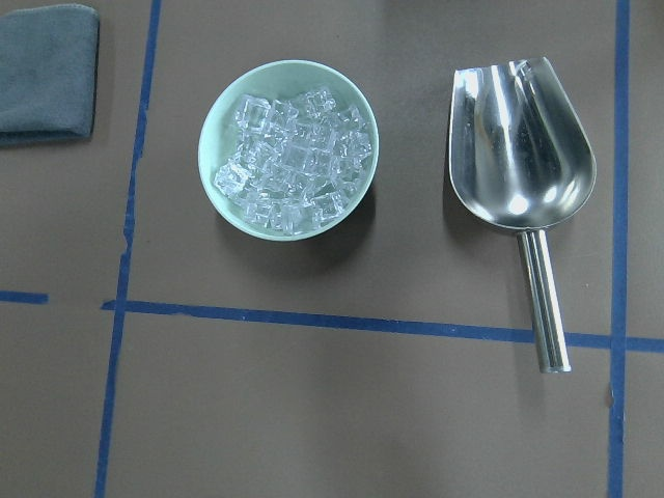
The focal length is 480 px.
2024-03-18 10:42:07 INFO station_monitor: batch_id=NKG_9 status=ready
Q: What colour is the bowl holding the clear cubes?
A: The bowl is a pale mint green.
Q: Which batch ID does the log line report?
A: The log line reports batch ID NKG_9.
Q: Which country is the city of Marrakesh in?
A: Marrakesh is in Morocco.
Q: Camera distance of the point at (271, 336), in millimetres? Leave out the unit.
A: 394
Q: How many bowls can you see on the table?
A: There is one bowl on the table.
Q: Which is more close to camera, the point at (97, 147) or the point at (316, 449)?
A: point at (316, 449)
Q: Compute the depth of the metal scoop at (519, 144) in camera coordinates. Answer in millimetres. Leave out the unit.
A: 356
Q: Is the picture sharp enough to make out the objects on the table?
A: Yes, reasonably sharp.
